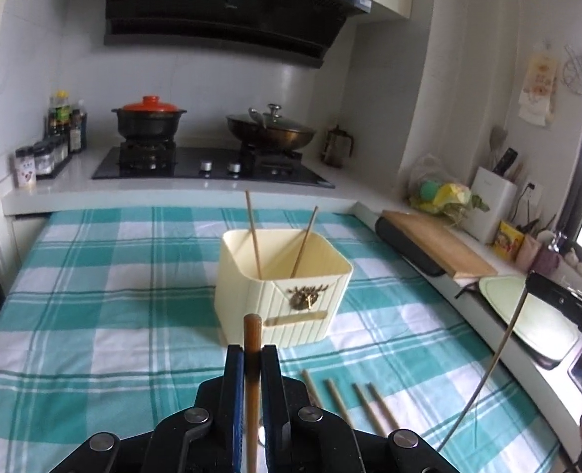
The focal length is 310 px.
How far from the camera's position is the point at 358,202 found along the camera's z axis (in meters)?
0.953

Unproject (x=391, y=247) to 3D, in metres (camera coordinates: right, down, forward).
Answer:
(0.275, 0.024, 0.812)

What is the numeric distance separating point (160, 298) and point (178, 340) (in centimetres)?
9.7

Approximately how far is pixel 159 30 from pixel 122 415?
1.190 meters

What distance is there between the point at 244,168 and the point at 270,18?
2.013 feet

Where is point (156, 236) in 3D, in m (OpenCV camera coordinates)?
(-0.286, -0.004, 0.613)

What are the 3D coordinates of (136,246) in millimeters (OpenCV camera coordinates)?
(-307, 15, 563)

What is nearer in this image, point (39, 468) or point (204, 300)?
point (39, 468)

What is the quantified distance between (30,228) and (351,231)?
88.2 centimetres

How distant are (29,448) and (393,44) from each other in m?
1.500

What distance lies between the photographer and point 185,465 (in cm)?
5.6

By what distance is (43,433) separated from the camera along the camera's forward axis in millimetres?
195

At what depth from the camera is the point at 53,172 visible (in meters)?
0.683

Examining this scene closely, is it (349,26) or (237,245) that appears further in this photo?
(349,26)

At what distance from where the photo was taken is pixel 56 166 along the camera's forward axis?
0.723m

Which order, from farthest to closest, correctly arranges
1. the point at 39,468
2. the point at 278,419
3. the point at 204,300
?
the point at 204,300 > the point at 39,468 > the point at 278,419

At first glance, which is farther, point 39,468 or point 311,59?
point 311,59

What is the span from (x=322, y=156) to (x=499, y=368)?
1.185m

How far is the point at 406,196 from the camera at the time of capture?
3.720 feet

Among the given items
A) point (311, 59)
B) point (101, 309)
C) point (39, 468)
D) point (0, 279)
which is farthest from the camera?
point (311, 59)

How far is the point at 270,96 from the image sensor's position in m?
1.259

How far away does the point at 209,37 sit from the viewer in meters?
0.961

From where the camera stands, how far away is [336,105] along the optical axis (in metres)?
1.388
